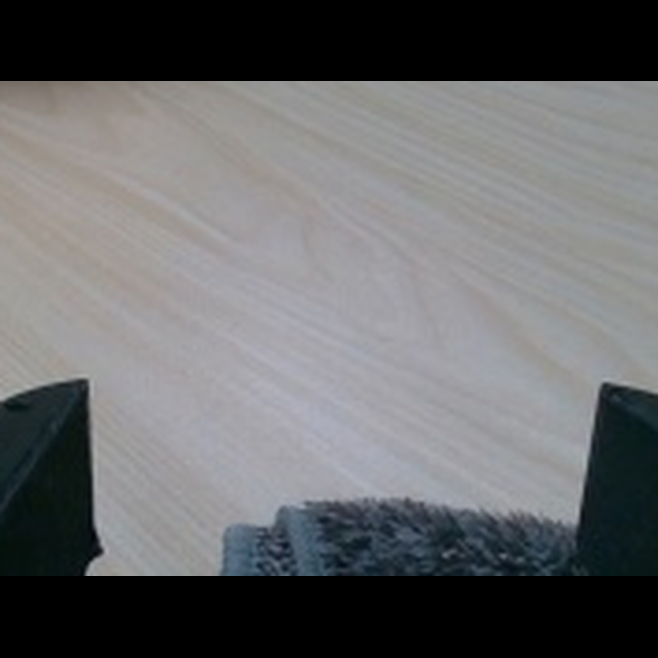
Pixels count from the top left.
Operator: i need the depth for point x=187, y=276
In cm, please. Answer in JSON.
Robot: {"result_cm": 23.5}
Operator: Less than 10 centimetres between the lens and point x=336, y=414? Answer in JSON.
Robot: {"result": false}
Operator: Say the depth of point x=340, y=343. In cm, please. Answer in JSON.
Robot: {"result_cm": 21.5}
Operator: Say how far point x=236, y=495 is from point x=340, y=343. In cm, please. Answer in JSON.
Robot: {"result_cm": 5.3}
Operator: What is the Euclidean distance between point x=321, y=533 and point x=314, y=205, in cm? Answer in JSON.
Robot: {"result_cm": 13.9}
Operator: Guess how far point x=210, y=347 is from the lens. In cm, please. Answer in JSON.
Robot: {"result_cm": 21.5}
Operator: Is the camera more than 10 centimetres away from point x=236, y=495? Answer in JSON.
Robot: {"result": true}
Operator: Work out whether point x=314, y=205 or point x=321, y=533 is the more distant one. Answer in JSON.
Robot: {"result": "point x=314, y=205"}
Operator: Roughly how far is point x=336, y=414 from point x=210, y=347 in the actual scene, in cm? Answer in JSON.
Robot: {"result_cm": 4.1}
